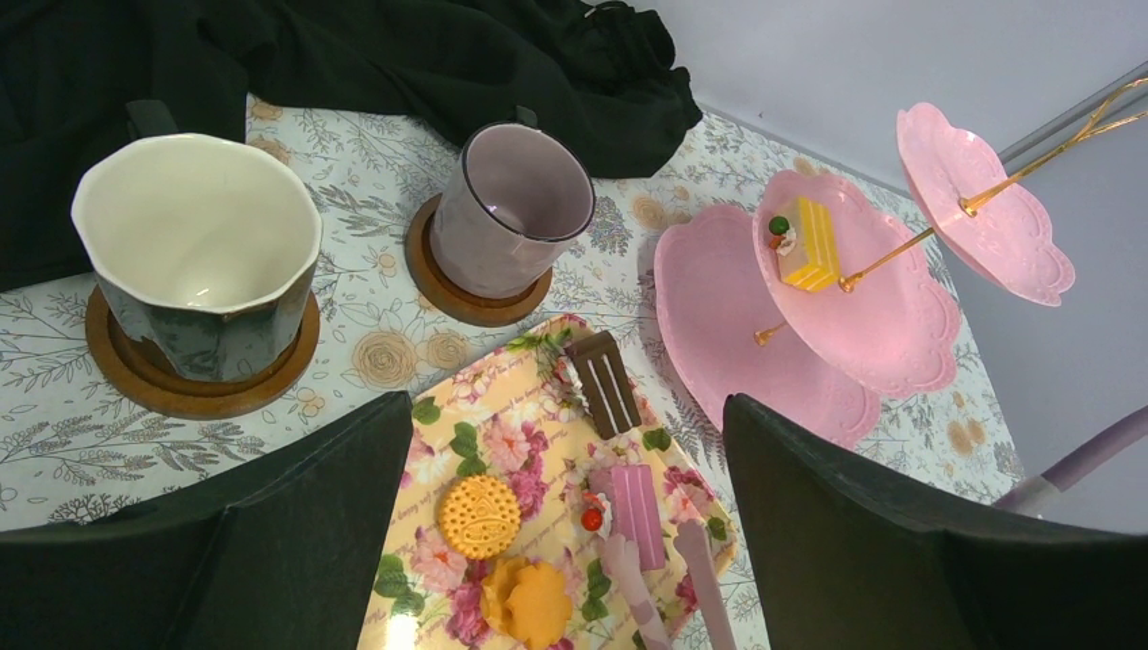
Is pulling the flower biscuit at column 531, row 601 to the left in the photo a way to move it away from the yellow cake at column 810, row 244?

yes

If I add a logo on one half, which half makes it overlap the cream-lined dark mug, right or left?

left

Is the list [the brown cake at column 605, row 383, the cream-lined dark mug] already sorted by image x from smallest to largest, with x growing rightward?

no

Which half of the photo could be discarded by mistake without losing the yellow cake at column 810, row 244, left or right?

left

